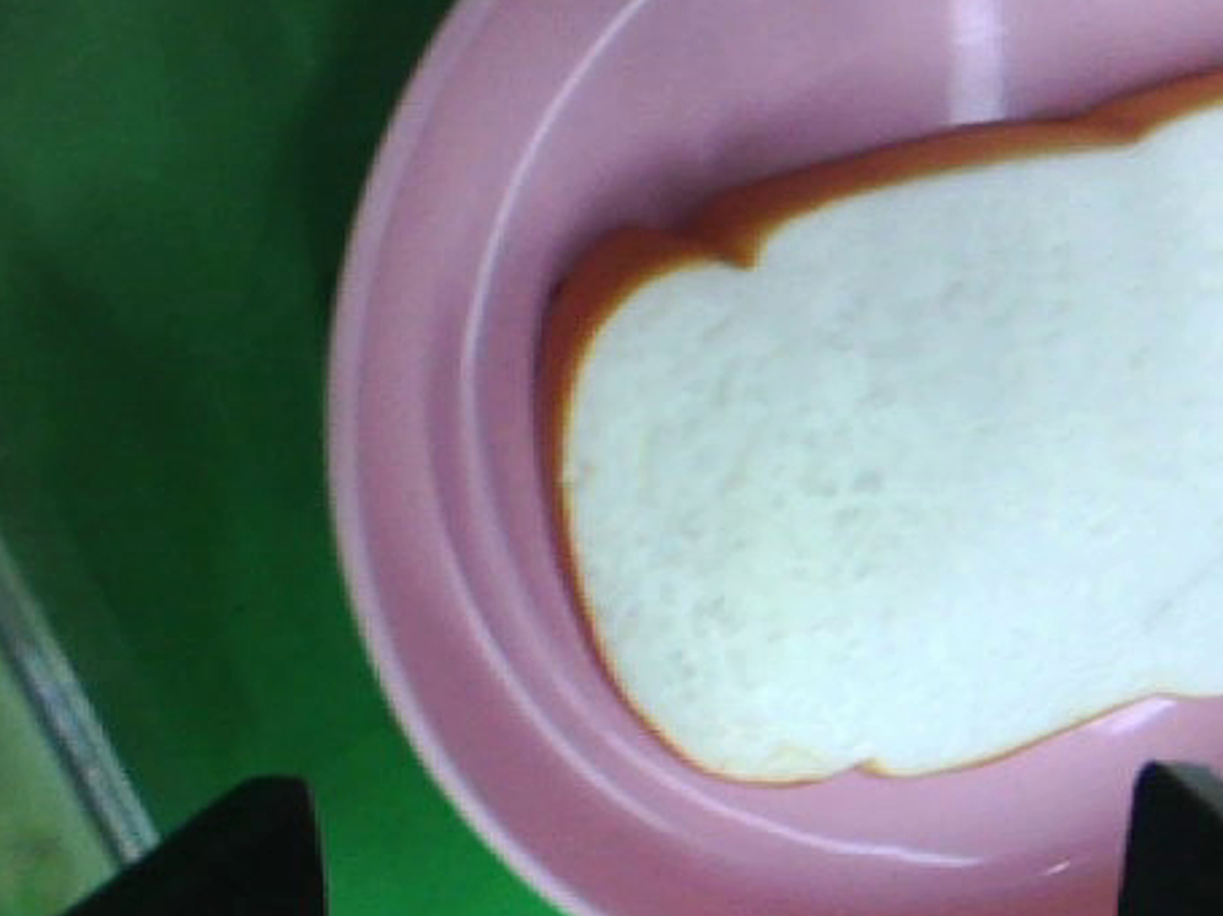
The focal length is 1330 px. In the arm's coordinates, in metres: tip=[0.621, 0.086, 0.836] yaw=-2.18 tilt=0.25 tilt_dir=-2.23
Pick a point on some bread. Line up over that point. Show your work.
Bread: at (944, 440)
Spot straight below the gripper: (576, 530)
Gap right in the image ≈ 0.056 m
Gap up in the image ≈ 0.012 m
Image right, in the arm's axes = (cos(yaw), sin(yaw)) = (cos(-2.18), sin(-2.18)) = (-0.572, -0.820)
Image up, in the arm's axes = (-sin(yaw), cos(yaw)) = (0.820, -0.572)
Move = gap right × image right + gap up × image up = 0.056 × (-0.572, -0.820) + 0.012 × (0.820, -0.572) = (-0.022, -0.053) m
Target = tip + move = (0.621, 0.086) + (-0.022, -0.053) = (0.599, 0.033) m
Distance to move = √((-0.022)² + (-0.053)²) = 0.057 m
Lined up to begin with (within 0.02 m)? 0.057 ≥ 0.02, so no
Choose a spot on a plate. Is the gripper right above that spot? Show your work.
Plate: at (620, 74)
Spot straight below the gripper: (576, 530)
Gap right in the image ≈ 0.009 m
Gap up in the image ≈ 0.064 m
Image right, in the arm's axes = (cos(yaw), sin(yaw)) = (cos(-2.18), sin(-2.18)) = (-0.572, -0.820)
Image up, in the arm's axes = (-sin(yaw), cos(yaw)) = (0.820, -0.572)
Move = gap right × image right + gap up × image up = 0.009 × (-0.572, -0.820) + 0.064 × (0.820, -0.572) = (0.047, -0.044) m
Target = tip + move = (0.621, 0.086) + (0.047, -0.044) = (0.668, 0.042) m
Distance to move = √(0.047² + (-0.044)²) = 0.064 m
Lined up (within 0.02 m)? 0.064 ≥ 0.02, so no
